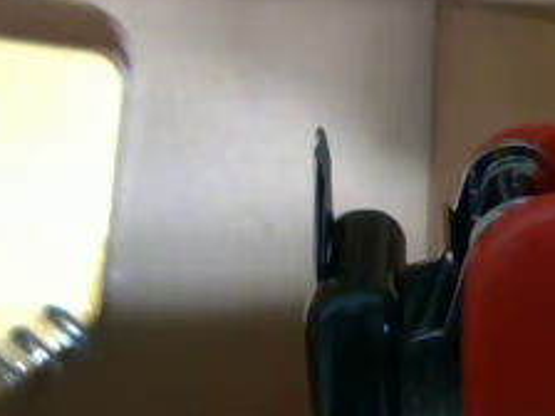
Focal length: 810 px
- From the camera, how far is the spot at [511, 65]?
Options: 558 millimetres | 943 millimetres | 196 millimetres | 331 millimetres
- 196 millimetres
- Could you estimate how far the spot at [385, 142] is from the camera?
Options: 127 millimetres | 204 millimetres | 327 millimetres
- 204 millimetres
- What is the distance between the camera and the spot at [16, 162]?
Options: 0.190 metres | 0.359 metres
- 0.190 metres
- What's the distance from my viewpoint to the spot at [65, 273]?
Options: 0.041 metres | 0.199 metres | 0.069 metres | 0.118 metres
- 0.199 metres
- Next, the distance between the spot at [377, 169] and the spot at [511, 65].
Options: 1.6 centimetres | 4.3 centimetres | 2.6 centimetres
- 4.3 centimetres
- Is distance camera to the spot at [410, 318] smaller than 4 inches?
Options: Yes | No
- Yes
